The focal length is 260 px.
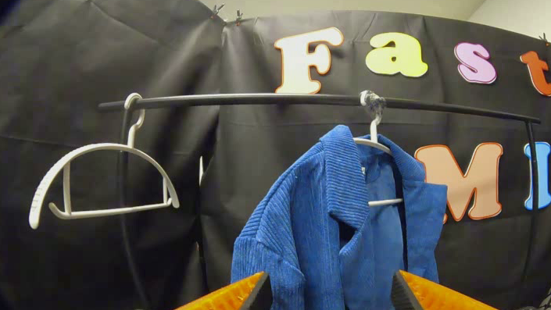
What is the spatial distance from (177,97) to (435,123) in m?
0.718

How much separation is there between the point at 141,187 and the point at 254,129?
41.5 centimetres

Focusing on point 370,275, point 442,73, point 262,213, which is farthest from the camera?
point 442,73

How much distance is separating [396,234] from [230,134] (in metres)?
0.631

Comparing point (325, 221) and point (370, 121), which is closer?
point (325, 221)

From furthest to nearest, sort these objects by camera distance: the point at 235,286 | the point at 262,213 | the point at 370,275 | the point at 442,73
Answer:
the point at 442,73, the point at 370,275, the point at 262,213, the point at 235,286

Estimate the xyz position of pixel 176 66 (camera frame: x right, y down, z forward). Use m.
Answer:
(-0.322, -0.305, 0.695)

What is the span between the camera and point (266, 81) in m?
0.850

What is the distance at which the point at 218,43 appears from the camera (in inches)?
35.37

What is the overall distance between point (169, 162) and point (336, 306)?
61.5 cm

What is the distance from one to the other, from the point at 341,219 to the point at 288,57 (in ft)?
2.572

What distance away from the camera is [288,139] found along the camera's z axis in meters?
0.794

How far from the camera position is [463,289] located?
0.551 metres

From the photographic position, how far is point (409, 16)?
0.775 meters

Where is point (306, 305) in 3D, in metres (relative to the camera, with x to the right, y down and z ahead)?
(0.021, 0.159, 0.193)

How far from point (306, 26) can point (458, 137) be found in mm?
735

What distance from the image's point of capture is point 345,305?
0.204 metres

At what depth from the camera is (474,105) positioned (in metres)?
0.638

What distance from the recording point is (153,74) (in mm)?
617

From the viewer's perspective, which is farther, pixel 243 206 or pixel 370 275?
pixel 243 206

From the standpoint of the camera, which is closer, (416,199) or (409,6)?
(416,199)

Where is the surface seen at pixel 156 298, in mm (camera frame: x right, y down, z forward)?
(-371, 448, 546)

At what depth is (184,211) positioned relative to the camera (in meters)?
0.721
